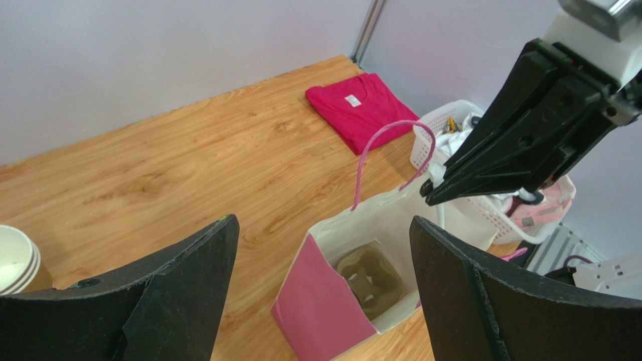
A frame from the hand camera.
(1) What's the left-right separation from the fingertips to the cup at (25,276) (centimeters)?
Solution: 33.9 centimeters to the left
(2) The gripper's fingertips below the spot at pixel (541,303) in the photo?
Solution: No
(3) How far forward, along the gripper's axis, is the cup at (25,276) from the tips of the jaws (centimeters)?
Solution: About 6.9 centimeters
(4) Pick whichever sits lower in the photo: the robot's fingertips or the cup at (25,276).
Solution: The cup at (25,276)
